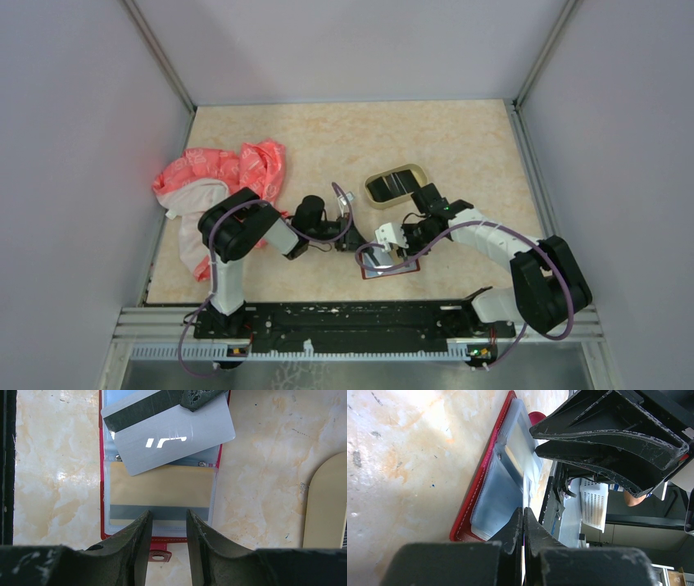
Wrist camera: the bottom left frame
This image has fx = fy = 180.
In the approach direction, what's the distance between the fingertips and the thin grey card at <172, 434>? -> 3.3 centimetres
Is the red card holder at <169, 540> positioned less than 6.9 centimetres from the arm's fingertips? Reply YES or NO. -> YES
